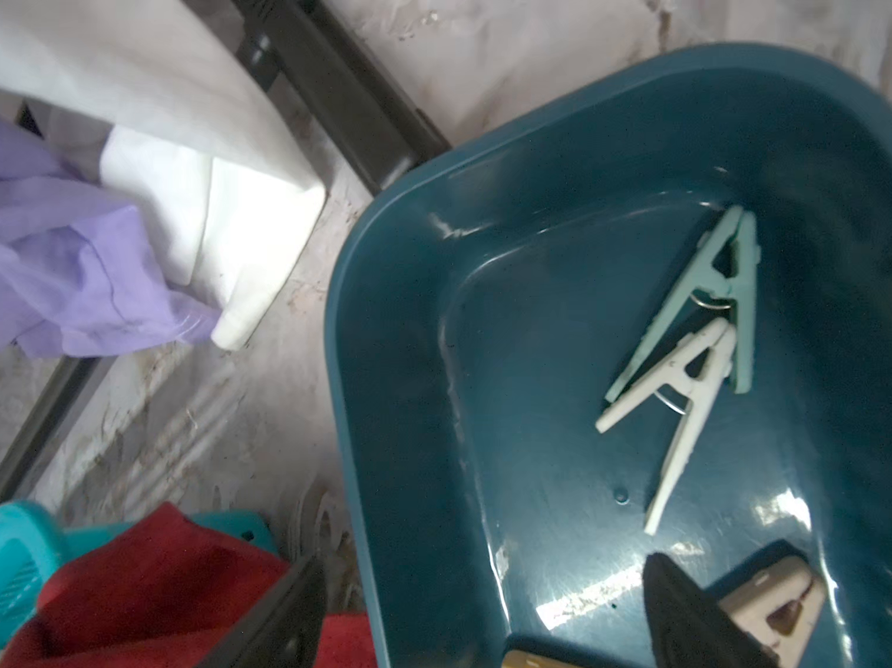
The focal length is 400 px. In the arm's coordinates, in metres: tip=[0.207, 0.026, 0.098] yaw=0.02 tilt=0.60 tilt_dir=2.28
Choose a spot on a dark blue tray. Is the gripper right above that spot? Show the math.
Dark blue tray: pixel (393, 378)
Going straight down, the gripper lands at: (564, 474)
Offset right in the picture ≈ -0.061 m
Offset up in the picture ≈ 0.039 m
Picture right, in the arm's axes = (cos(yaw), sin(yaw)) = (cos(0.02), sin(0.02)) = (1.000, 0.020)
Picture up, in the arm's axes = (-sin(yaw), cos(yaw)) = (-0.020, 1.000)
Move = offset right × picture right + offset up × picture up = -0.061 × (1.000, 0.020) + 0.039 × (-0.020, 1.000) = (-0.062, 0.038) m
Target = tip + move = (0.207, 0.026) + (-0.062, 0.038) = (0.145, 0.064) m
Distance to move = √((-0.062)² + 0.038²) = 0.073 m
Lined up (within 0.02 m)? 0.073 ≥ 0.02, so no
